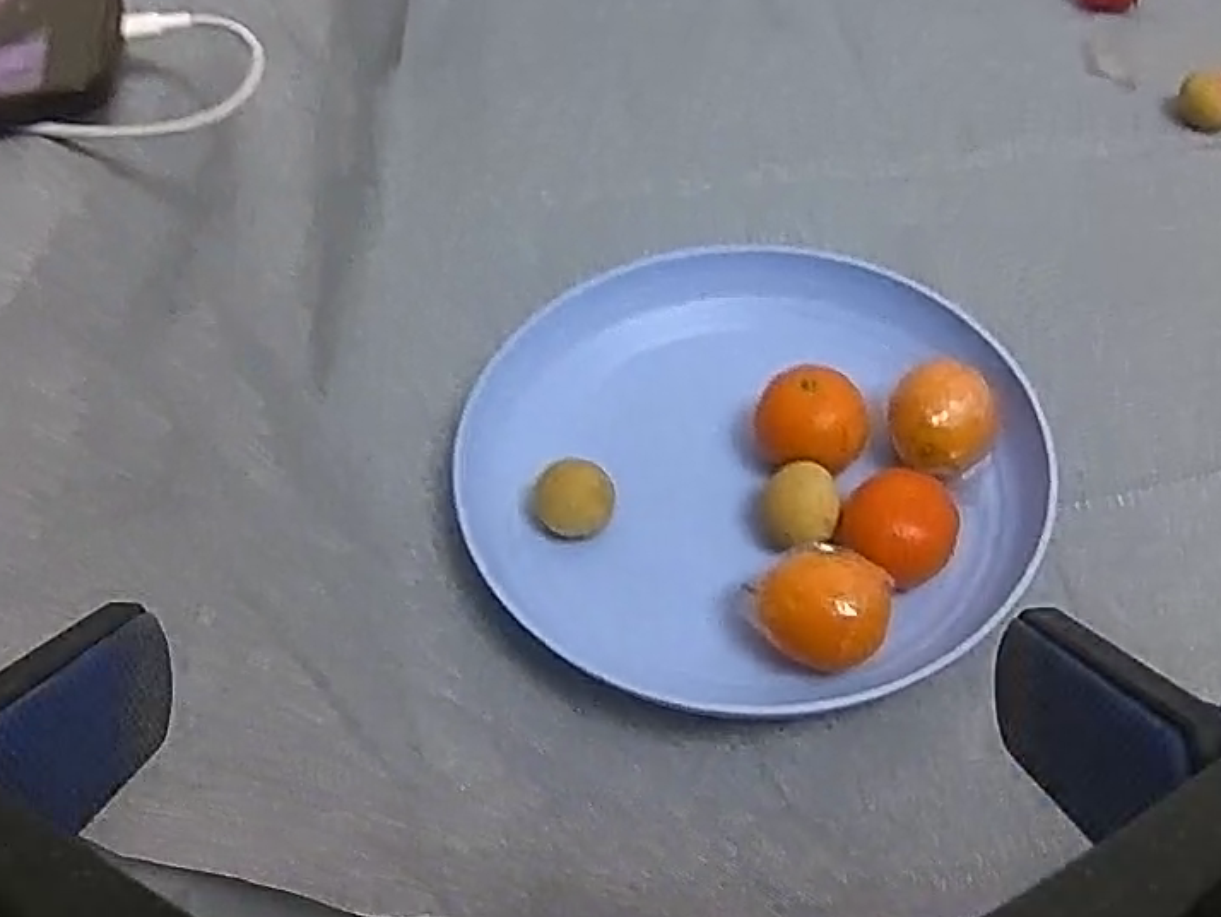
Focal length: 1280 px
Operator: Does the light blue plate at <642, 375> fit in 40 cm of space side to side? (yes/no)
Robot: yes
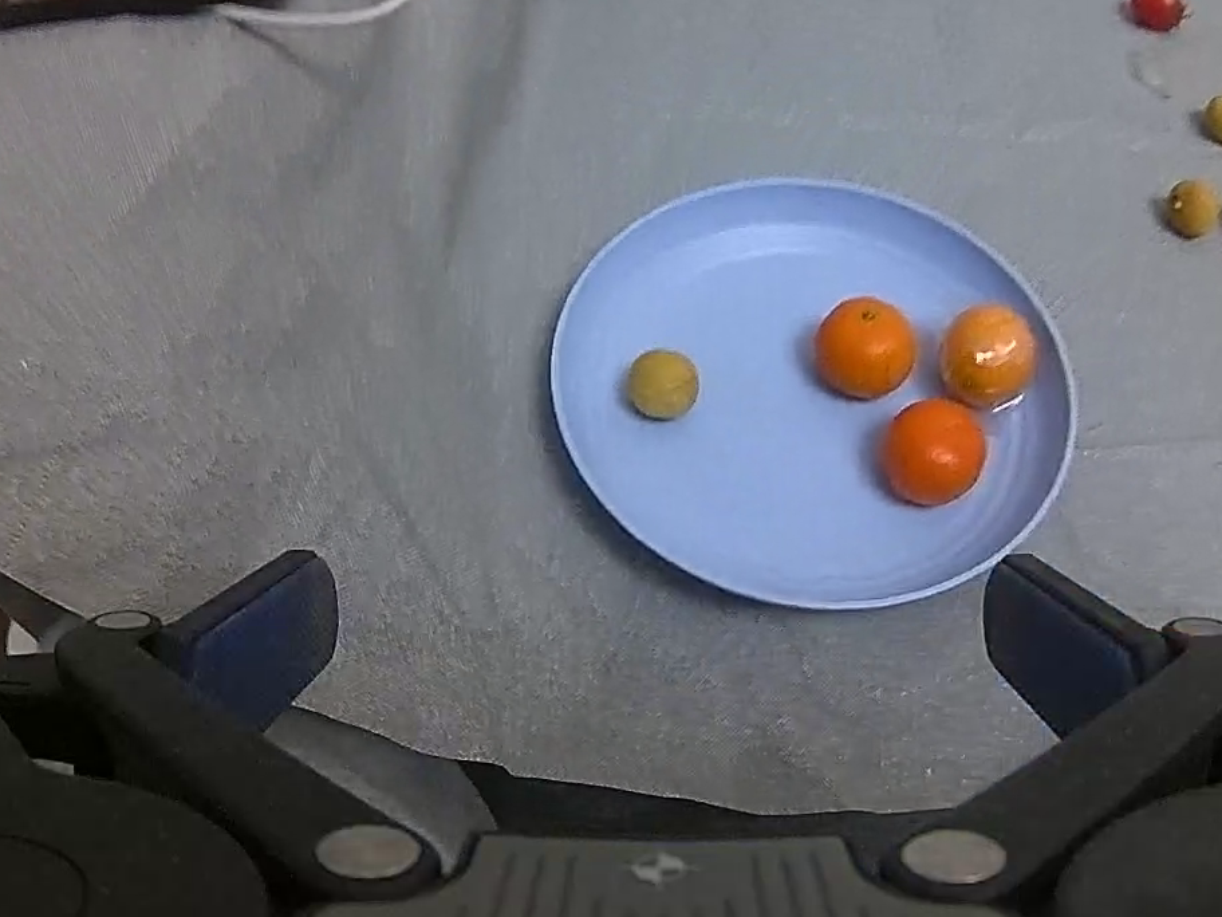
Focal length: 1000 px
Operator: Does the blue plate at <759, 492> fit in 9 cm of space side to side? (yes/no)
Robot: no
